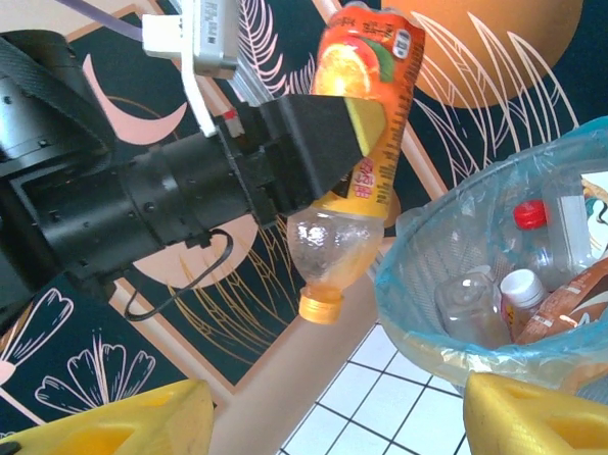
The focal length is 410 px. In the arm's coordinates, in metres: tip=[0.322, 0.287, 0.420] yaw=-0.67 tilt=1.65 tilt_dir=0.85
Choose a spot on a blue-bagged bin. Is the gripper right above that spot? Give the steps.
Blue-bagged bin: at (480, 352)
Going straight down, the gripper lands: below the picture
Error right in the picture ≈ 0.030 m
Error up in the picture ≈ 0.127 m
Picture right, in the arm's axes = (cos(yaw), sin(yaw)) = (cos(-0.67), sin(-0.67)) = (0.784, -0.621)
Picture up, in the arm's axes = (-sin(yaw), cos(yaw)) = (0.621, 0.784)
Move = error right · picture right + error up · picture up = 0.030 · (0.784, -0.621) + 0.127 · (0.621, 0.784) = (0.102, 0.081) m
Goal = tip + move = (0.322, 0.287) + (0.102, 0.081) = (0.424, 0.368) m
Length of the move = √(0.102² + 0.081²) = 0.130 m
Lined up (within 0.02 m)? 0.130 ≥ 0.02, so no
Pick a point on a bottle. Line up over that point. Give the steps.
Bottle: at (394, 100)
Going straight down, the gripper lands: below the picture
Error right in the picture ≈ 0.066 m
Error up in the picture ≈ 0.192 m
Picture right, in the arm's axes = (cos(yaw), sin(yaw)) = (cos(-0.67), sin(-0.67)) = (0.784, -0.621)
Picture up, in the arm's axes = (-sin(yaw), cos(yaw)) = (0.621, 0.784)
Move = error right · picture right + error up · picture up = 0.066 · (0.784, -0.621) + 0.192 · (0.621, 0.784) = (0.171, 0.110) m
Goal = tip + move = (0.322, 0.287) + (0.171, 0.110) = (0.493, 0.397) m
Length of the move = √(0.171² + 0.110²) = 0.203 m
Lined up to begin with (within 0.02 m)? 0.203 ≥ 0.02, so no
